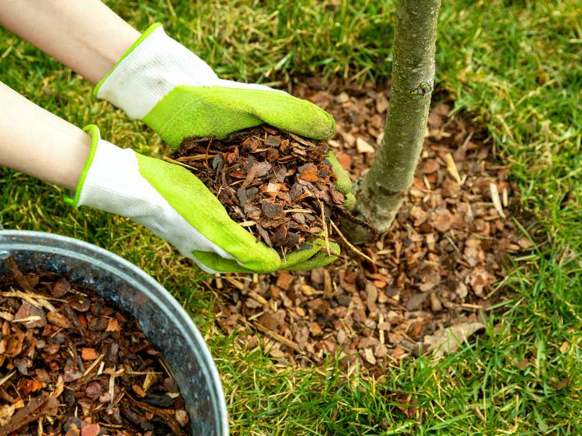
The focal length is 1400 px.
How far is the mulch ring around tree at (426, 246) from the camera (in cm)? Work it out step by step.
Edge pixels: (210, 282), (502, 282)
Actual span ≈ 29.4 cm
Span in pixels = 502 - 210 = 292 px
Distance = focal length × actual span / span in pixels = 1400 × 29.4 / 292 = 141.0 cm
